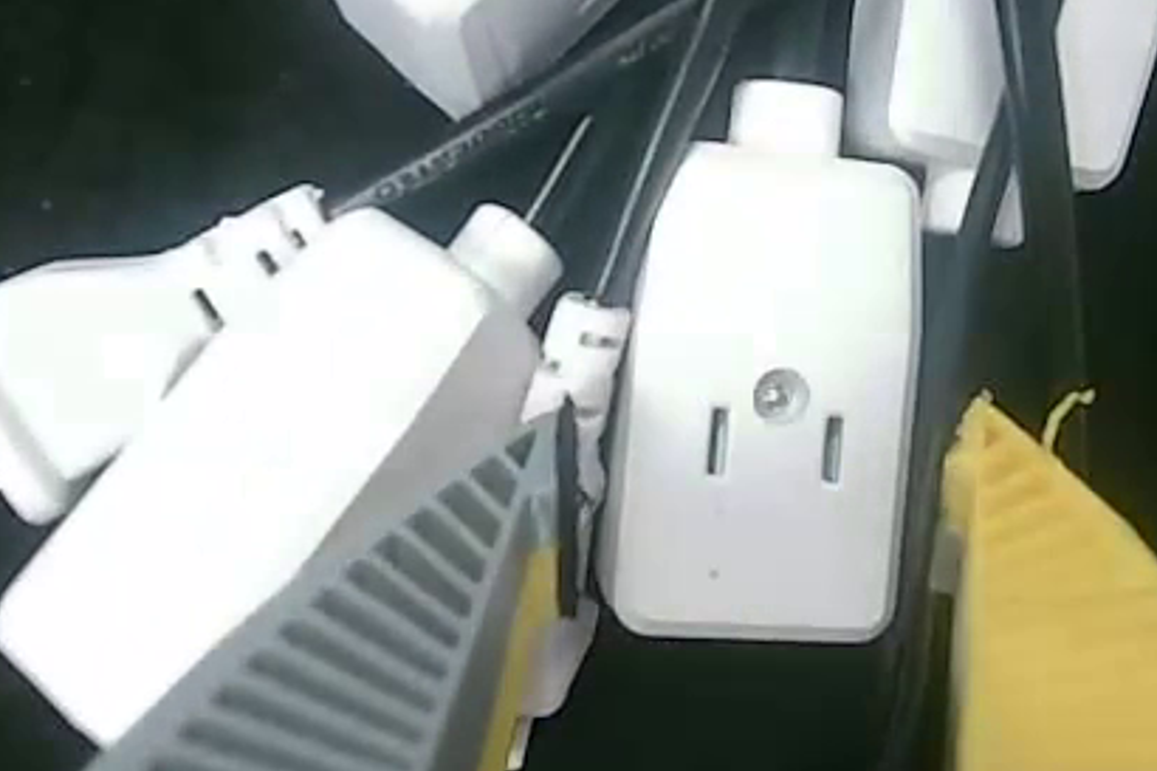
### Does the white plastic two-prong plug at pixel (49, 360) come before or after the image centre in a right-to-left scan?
after

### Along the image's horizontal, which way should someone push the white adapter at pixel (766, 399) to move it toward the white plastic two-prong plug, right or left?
left

